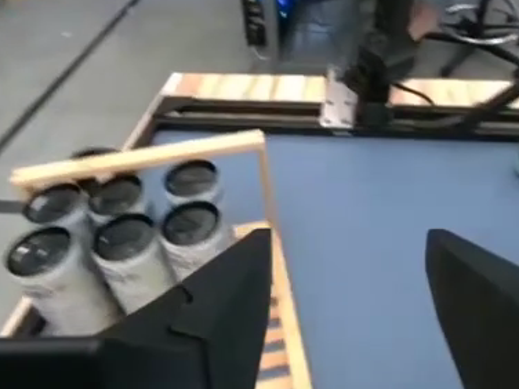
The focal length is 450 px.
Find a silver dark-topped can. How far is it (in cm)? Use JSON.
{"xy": [130, 258], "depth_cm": 37.2}
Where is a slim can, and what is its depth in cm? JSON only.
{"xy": [47, 262], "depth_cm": 37.1}
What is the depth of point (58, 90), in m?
2.556
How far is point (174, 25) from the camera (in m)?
3.149
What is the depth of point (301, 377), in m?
0.429
